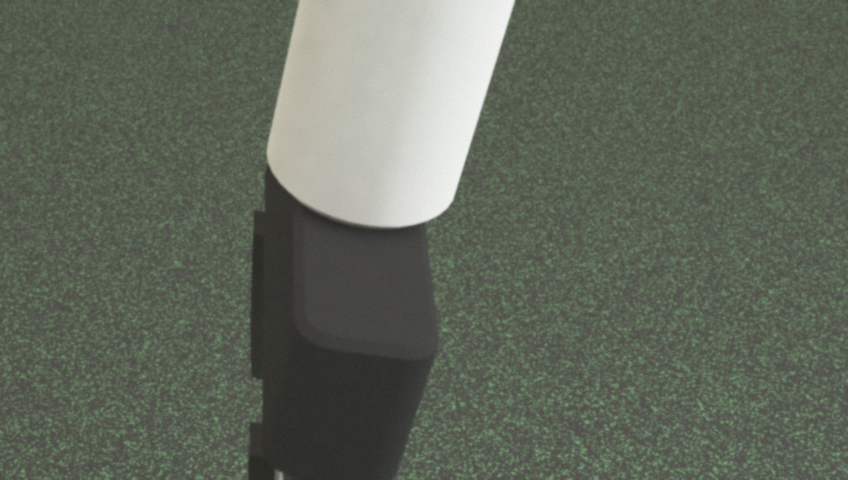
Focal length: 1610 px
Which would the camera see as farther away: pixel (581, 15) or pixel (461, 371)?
The farther one is pixel (581, 15).
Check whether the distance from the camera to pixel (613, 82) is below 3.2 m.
Yes.
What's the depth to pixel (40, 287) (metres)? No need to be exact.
1.4 m from the camera.
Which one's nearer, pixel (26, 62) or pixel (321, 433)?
Pixel (321, 433), by the look of it.
